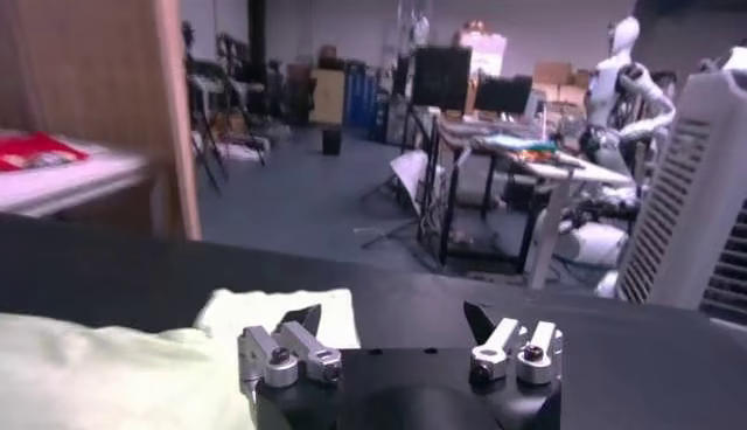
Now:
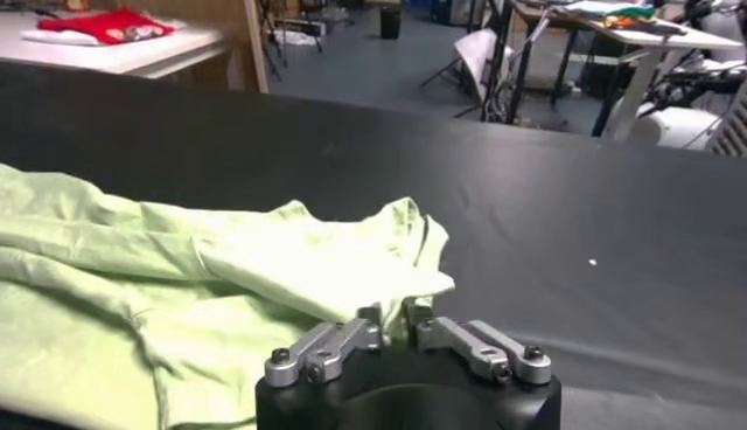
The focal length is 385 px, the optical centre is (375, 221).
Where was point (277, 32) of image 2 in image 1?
[220, 148]
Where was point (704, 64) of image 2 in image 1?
[604, 191]
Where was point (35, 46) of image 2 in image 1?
out of view
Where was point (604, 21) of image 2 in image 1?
[517, 153]
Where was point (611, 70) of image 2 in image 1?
[530, 188]
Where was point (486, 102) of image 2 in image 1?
[421, 218]
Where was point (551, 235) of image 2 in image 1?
out of view
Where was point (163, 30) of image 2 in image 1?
[77, 157]
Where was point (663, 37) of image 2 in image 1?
[568, 172]
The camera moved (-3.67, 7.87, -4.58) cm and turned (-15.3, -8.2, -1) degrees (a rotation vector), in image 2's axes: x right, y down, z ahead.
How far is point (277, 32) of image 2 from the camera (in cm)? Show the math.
Same point in image 1: (220, 148)
Lens distortion: small
Without the rotation = (220, 148) rotated by (15.3, 8.2, 1) degrees = (273, 37)
Disparity in y = 37 - 32 = 5 px, too small to triangulate
Depth by eye ≈ 463.2 cm
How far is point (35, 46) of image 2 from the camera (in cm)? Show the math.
Same point in image 1: out of view, so can't triangulate
Depth by eye ≈ 87.9 cm
